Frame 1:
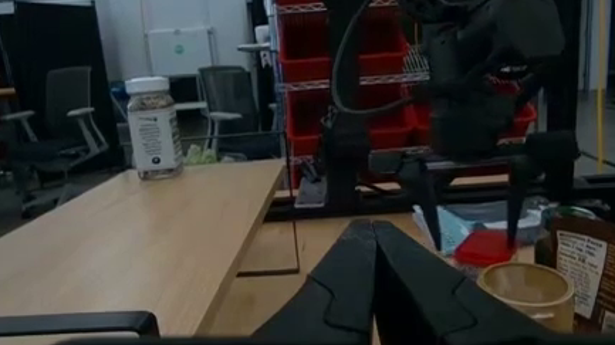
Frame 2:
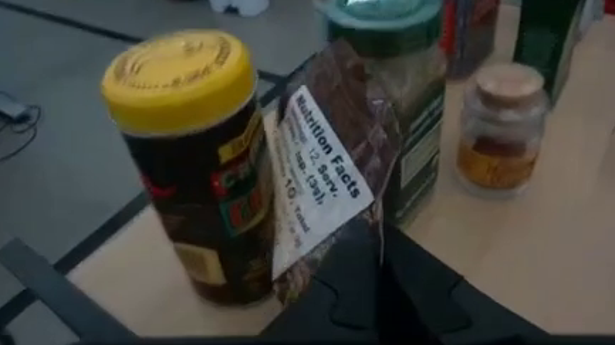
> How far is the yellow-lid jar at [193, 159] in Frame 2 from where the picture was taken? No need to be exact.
about 0.15 metres
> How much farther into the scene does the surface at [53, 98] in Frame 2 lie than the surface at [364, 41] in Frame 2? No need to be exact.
about 2.04 metres
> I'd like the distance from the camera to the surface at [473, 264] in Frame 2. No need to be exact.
about 0.20 metres
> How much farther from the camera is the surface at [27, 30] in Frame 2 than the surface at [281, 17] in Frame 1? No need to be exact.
0.75 metres
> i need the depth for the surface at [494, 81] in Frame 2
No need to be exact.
about 0.21 metres
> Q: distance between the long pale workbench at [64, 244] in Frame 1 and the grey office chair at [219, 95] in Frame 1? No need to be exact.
about 3.30 metres
